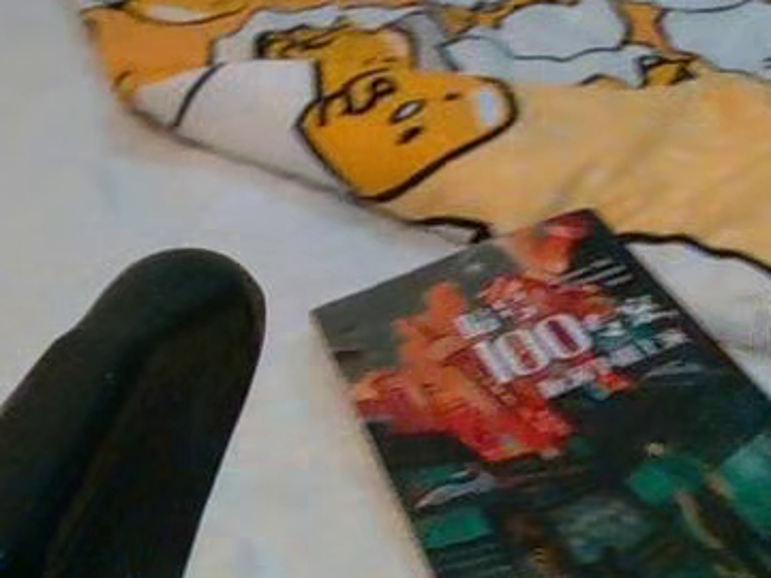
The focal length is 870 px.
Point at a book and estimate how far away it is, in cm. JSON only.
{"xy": [596, 454], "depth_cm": 29.6}
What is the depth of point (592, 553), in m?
0.267
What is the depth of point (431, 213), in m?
0.424
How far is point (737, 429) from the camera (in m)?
0.300
